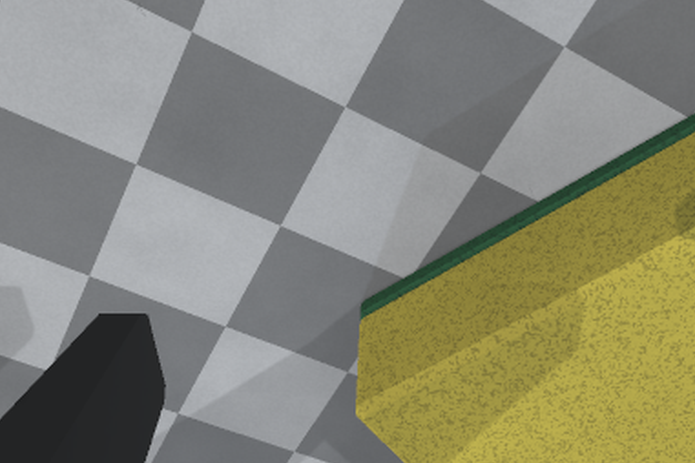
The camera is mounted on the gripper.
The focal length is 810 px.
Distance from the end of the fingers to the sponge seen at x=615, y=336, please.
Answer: Roughly 61 millimetres
